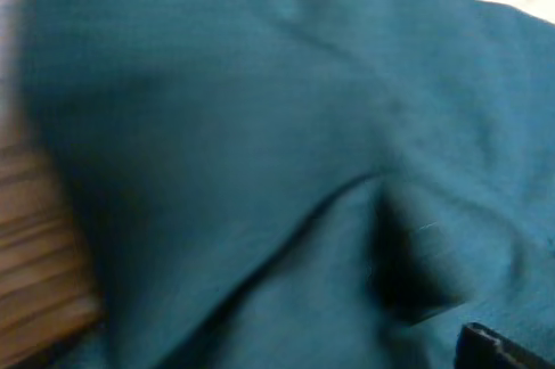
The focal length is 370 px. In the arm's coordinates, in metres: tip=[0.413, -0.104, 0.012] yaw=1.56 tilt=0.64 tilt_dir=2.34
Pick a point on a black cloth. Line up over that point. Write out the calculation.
Black cloth: at (356, 166)
Going straight down, the gripper lands at: (279, 329)
Gap right in the picture ~ 0.032 m
Gap up in the picture ~ 0.046 m
Picture right, in the arm's axes = (cos(yaw), sin(yaw)) = (cos(1.56), sin(1.56)) = (0.011, 1.000)
Picture up, in the arm's axes = (-sin(yaw), cos(yaw)) = (-1.000, 0.011)
Move = gap right * picture right + gap up * picture up = 0.032 * (0.011, 1.000) + 0.046 * (-1.000, 0.011) = (-0.046, 0.033) m
Target = tip + move = (0.413, -0.104) + (-0.046, 0.033) = (0.367, -0.071) m
Length of the move = sqrt((-0.046)**2 + 0.033**2) = 0.057 m
Lined up to begin with (within 0.02 m)? 0.057 >= 0.02, so no
